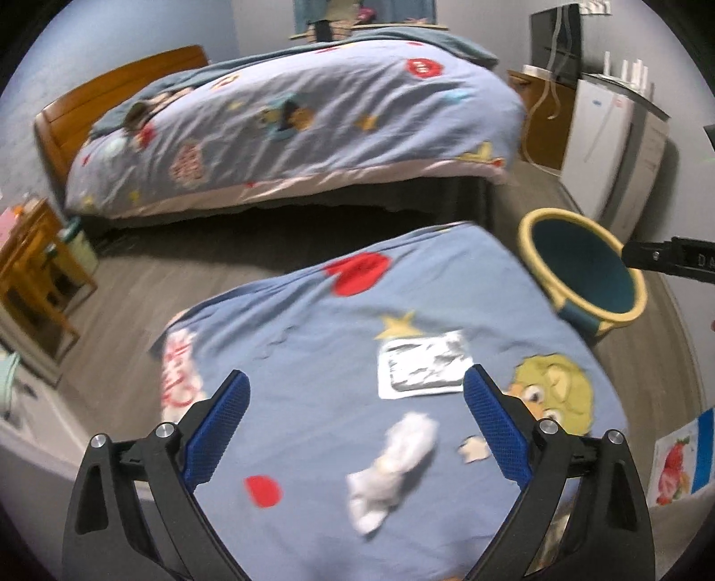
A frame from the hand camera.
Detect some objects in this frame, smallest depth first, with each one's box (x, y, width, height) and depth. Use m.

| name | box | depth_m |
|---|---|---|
| white crumpled cloth | [347, 412, 91, 123] | 0.181 |
| silver foil packet | [378, 331, 95, 68] | 0.275 |
| bed | [153, 223, 473, 358] | 0.315 |
| bed | [35, 28, 489, 197] | 0.577 |
| wooden cabinet | [508, 71, 68, 99] | 1.024 |

